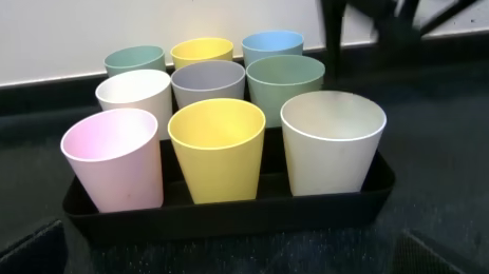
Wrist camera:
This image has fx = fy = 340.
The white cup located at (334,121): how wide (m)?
0.066 m
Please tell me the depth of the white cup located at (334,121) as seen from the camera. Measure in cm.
28.0 cm
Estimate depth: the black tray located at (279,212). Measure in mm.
268 mm
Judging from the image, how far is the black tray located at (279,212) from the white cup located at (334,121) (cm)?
8.7 cm
